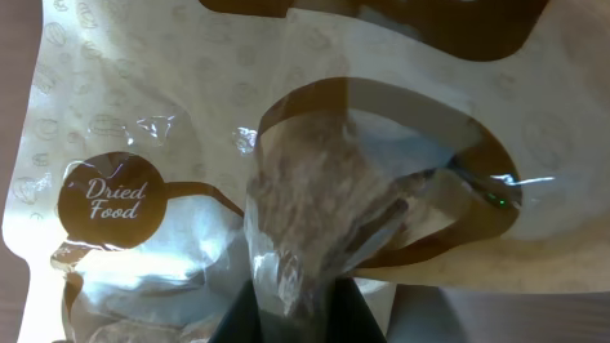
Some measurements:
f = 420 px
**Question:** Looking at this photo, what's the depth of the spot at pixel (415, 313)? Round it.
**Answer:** The camera is 13 cm from the spot at pixel (415, 313).

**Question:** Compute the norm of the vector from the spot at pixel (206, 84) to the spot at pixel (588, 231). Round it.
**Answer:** Looks like 11 cm.

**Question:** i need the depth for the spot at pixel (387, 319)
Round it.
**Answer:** 13 cm from the camera.

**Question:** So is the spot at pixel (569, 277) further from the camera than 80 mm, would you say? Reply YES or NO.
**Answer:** YES

